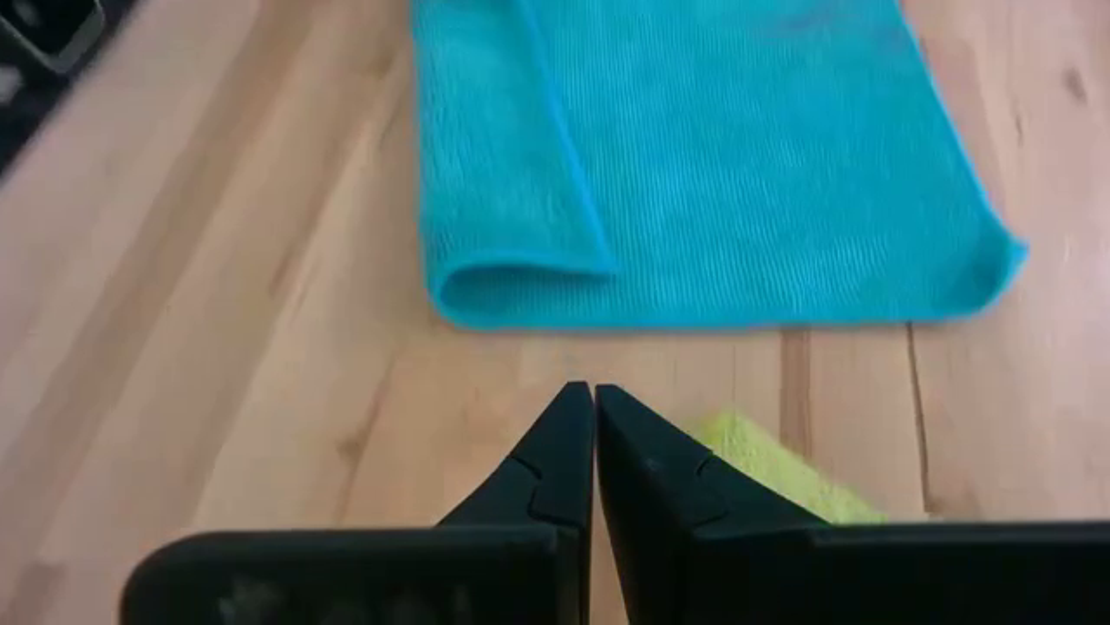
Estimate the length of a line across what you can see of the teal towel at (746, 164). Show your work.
Physical span ≈ 21.4 cm
Endpoints: (420, 164), (966, 164)
Span in pixels = 966 - 420 = 546 px
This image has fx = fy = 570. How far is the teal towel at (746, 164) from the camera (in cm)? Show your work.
Depth = focal length * physical span / span in pixels = 570 * 21.4 / 546 = 22.3 cm
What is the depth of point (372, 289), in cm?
20.5
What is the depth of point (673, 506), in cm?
6.2
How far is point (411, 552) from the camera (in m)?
0.04
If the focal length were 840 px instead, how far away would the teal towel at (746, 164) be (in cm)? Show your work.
Depth = focal length * physical span / span in pixels = 840 * 21.4 / 546 = 32.9 cm
